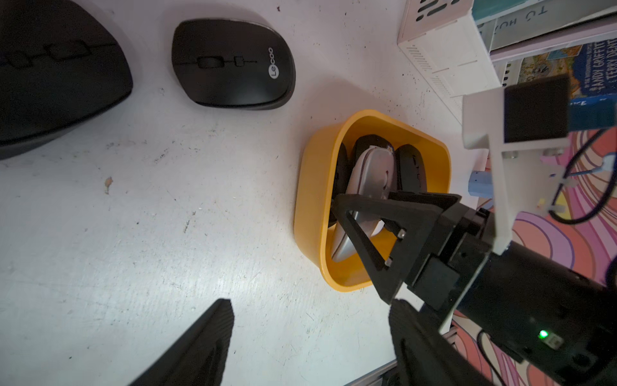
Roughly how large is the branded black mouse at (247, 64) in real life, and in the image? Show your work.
Physical size ~ 9.0 cm
Opposite edges: (172, 59), (294, 68)
Size in pixels = sqrt((294 - 172)**2 + (68 - 59)**2) = 122 px
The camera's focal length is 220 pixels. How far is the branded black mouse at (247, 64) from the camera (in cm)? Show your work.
Depth = focal length * physical size / size in pixels = 220 * 9.0 / 122 = 16.2 cm
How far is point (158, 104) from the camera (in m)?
0.15
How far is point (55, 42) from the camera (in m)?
0.11
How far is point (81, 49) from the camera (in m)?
0.12
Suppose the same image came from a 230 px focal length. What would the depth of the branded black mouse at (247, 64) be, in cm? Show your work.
Depth = focal length * physical size / size in pixels = 230 * 9.0 / 122 = 17.0 cm
